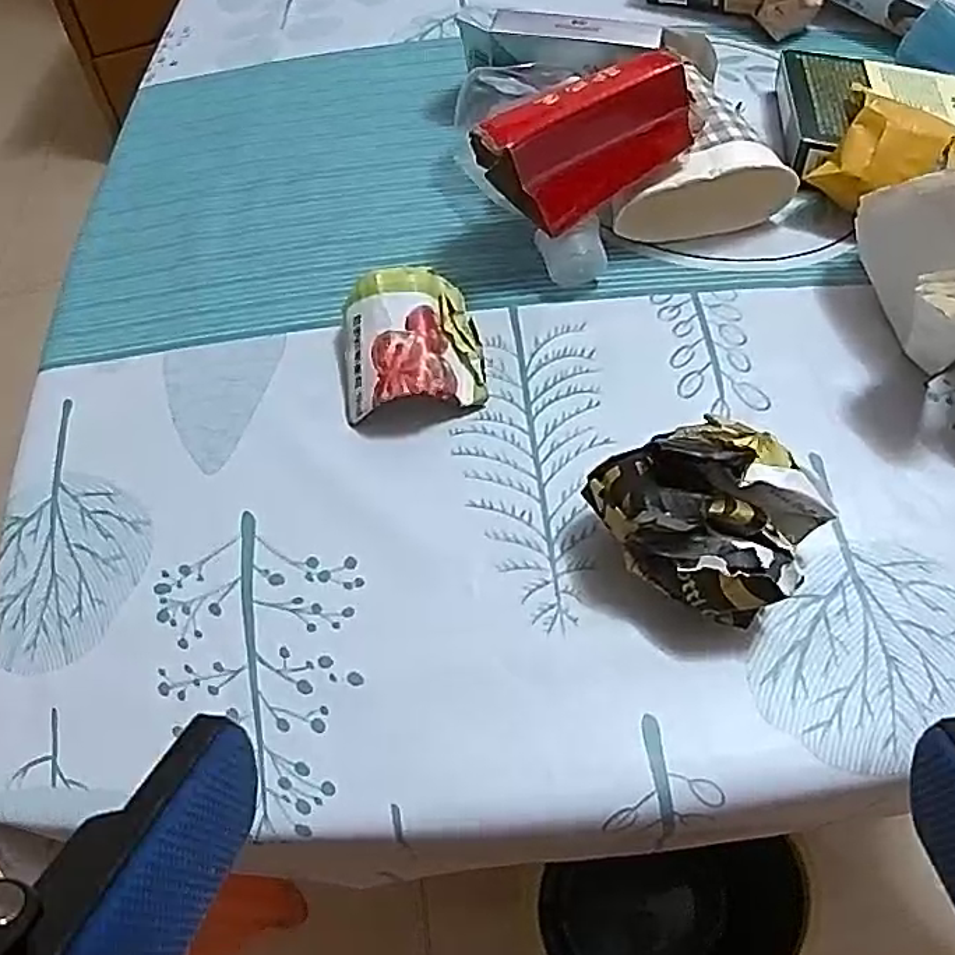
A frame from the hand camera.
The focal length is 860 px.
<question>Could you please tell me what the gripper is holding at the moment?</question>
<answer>Nothing, it is empty.</answer>
<question>I need the width of the strawberry-print packet at pixel (409,352).</question>
<answer>approximately 0.054 metres</answer>
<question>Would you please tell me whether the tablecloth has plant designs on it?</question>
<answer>Yes, the tablecloth is decorated with leaves and branches.</answer>
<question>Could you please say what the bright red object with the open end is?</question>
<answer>It is an empty-looking red cardboard box.</answer>
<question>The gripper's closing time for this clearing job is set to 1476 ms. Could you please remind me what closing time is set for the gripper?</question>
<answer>1476 ms</answer>
